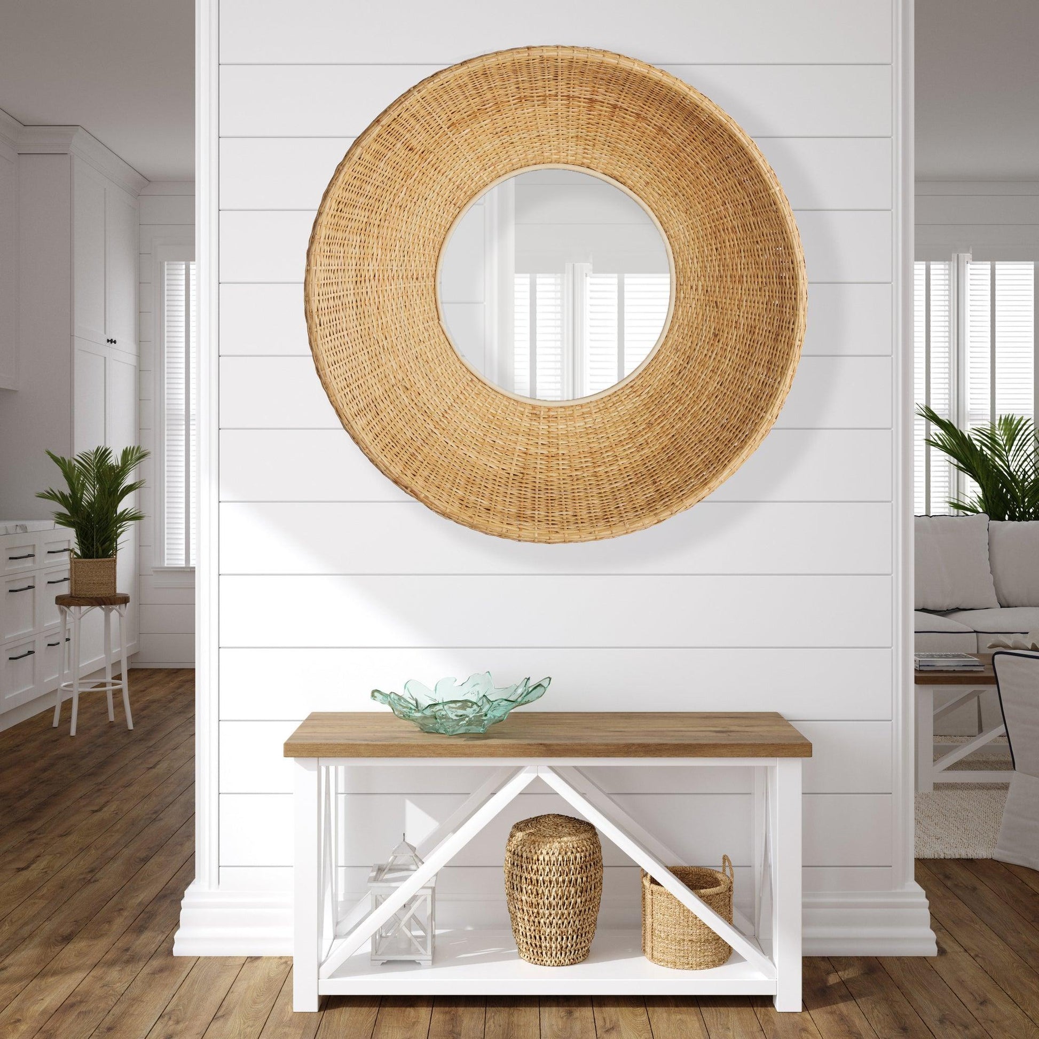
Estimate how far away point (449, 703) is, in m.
2.059
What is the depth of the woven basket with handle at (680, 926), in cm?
210.0
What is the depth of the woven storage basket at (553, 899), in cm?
210.4
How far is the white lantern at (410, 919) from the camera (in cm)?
215.2
